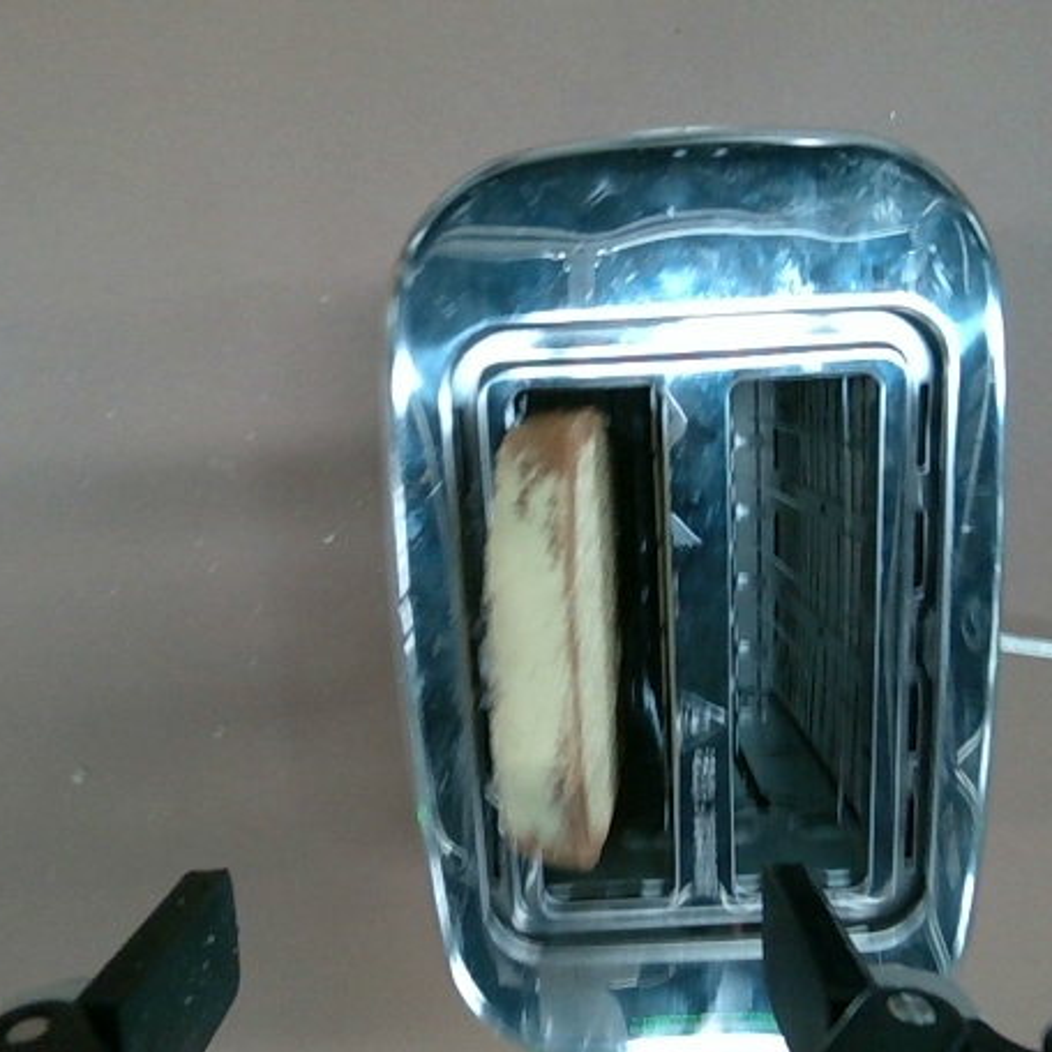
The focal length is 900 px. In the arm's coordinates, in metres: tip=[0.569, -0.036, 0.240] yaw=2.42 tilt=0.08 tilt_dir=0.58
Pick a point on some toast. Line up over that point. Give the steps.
Toast: pixel (557, 693)
Spot straight below the gripper: (514, 777)
Offset right in the picture ≈ 0.010 m
Offset up in the picture ≈ 0.021 m
Picture right, in the arm's axes = (cos(yaw), sin(yaw)) = (cos(2.42), sin(2.42)) = (-0.751, 0.661)
Picture up, in the arm's axes = (-sin(yaw), cos(yaw)) = (-0.661, -0.751)
Move = offset right * picture right + offset up * picture up = 0.010 * (-0.751, 0.661) + 0.021 * (-0.661, -0.751) = (-0.021, -0.009) m
Goal = tip + move = (0.569, -0.036) + (-0.021, -0.009) = (0.548, -0.045) m
Distance to move = sqrt((-0.021)^2 + (-0.009)^2) = 0.023 m
Lined up before the move (within 0.02 m)? 0.023 >= 0.02, so no
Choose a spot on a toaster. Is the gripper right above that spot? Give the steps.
Toaster: pixel (690, 222)
Spot straight below the gripper: (514, 777)
Offset right in the picture ≈ 0.041 m
Offset up in the picture ≈ 0.125 m
Picture right, in the arm's axes = (cos(yaw), sin(yaw)) = (cos(2.42), sin(2.42)) = (-0.751, 0.661)
Picture up, in the arm's axes = (-sin(yaw), cos(yaw)) = (-0.661, -0.751)
Move = offset right * picture right + offset up * picture up = 0.041 * (-0.751, 0.661) + 0.125 * (-0.661, -0.751) = (-0.113, -0.067) m
Goal = tip + move = (0.569, -0.036) + (-0.113, -0.067) = (0.456, -0.103) m
Distance to move = sqrt((-0.113)^2 + (-0.067)^2) = 0.131 m
Lined up (within 0.02 m)? 0.131 >= 0.02, so no
